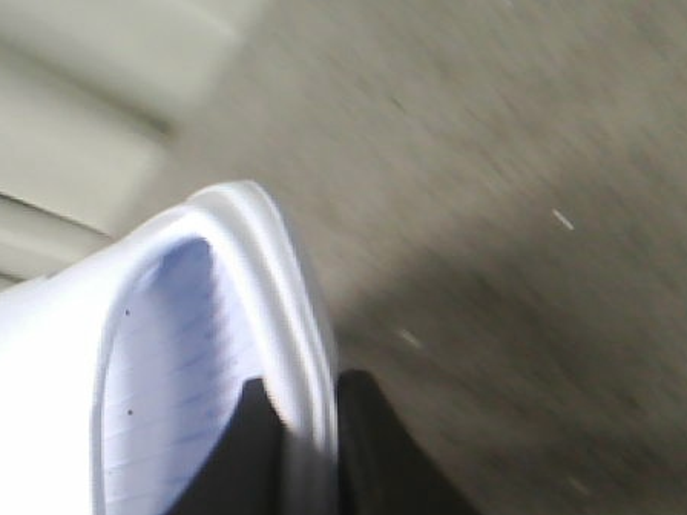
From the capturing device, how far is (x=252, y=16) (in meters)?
0.514

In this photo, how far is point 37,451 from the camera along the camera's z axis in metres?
0.137

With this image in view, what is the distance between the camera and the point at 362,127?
376mm

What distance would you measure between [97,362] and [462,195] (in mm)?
201

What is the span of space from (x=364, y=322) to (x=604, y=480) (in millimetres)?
127

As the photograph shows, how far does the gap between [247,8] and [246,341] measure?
0.404 m

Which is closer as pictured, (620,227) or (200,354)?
(200,354)

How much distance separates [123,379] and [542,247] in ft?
0.513

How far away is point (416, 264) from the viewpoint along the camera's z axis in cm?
31.4

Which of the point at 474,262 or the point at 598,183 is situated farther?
the point at 474,262

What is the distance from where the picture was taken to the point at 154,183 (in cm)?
55.5

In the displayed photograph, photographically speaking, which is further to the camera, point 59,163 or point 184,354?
point 59,163

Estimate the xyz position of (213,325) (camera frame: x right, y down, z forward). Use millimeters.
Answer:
(-29, 15, 165)

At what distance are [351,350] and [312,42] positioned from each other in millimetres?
204

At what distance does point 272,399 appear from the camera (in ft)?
0.343

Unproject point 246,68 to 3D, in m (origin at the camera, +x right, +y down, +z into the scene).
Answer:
(-0.065, -0.127, 0.496)

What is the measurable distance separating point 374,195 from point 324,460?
0.263m

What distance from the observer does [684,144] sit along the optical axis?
0.240 meters

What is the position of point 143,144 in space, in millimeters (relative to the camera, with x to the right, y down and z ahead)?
(-151, -85, 559)

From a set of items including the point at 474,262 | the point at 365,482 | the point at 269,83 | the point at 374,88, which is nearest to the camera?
the point at 365,482

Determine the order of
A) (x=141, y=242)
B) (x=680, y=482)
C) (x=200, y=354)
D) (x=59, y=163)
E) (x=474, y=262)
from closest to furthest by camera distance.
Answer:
(x=141, y=242) → (x=200, y=354) → (x=680, y=482) → (x=474, y=262) → (x=59, y=163)

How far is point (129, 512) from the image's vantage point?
166mm

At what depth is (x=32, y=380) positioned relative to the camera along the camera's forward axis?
0.145 meters
